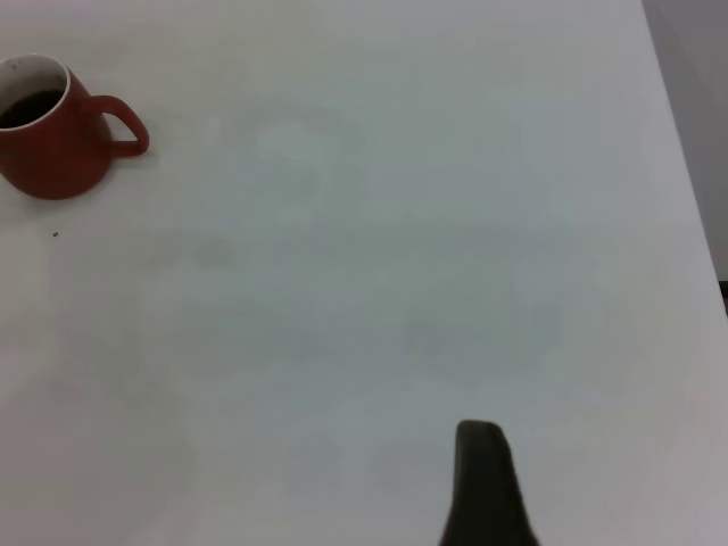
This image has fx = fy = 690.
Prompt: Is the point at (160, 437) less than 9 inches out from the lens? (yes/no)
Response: No.

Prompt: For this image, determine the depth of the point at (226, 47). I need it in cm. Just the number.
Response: 67.6

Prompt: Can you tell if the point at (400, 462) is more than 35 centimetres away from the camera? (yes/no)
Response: Yes.

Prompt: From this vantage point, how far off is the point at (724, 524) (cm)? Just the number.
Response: 45.3

